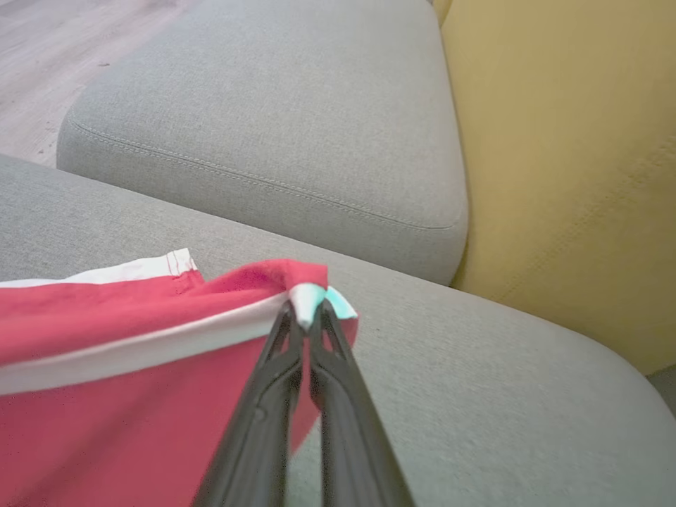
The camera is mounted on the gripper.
| the garment seen at (63, 394) camera range (inches) | 6.2 |
| farther from camera (the surface at (565, 89) vs the yellow back cushion seen at (611, 177)) | surface at (565, 89) |
| the surface at (134, 189) depth from viewpoint (inches) | 16.3 |
| the surface at (227, 157) distance from viewpoint (inches) | 16.8 |
| the surface at (549, 168) camera range (inches) | 16.4 |
| distance the yellow back cushion seen at (611, 177) to the surface at (565, 89) (inches) | 6.0 |
